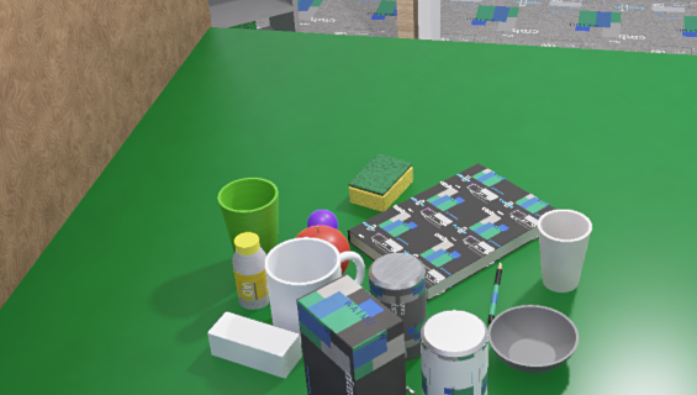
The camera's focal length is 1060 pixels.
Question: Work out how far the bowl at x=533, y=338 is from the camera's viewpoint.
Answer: 1.28 metres

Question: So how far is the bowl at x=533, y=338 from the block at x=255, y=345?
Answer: 0.34 metres

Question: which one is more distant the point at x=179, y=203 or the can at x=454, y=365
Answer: The point at x=179, y=203

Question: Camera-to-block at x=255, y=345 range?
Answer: 1.25 metres

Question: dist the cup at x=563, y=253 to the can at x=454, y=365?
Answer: 0.26 metres

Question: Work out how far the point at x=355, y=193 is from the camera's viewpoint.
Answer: 1.52 metres

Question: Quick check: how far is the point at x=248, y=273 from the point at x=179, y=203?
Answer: 0.28 metres

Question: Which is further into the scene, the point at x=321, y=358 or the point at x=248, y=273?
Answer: The point at x=248, y=273

